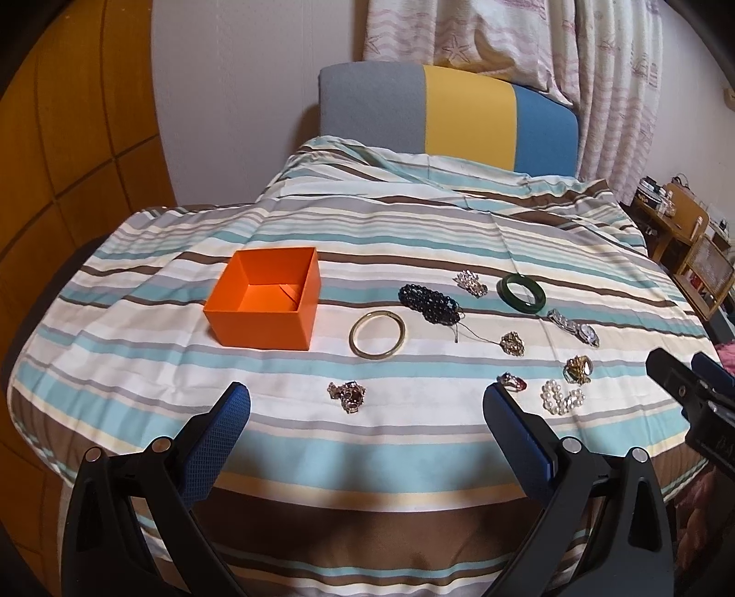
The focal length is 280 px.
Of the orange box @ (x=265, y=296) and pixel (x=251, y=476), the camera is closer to pixel (x=251, y=476).
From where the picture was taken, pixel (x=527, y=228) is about 492 millimeters away.
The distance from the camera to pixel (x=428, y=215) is 484 millimeters.
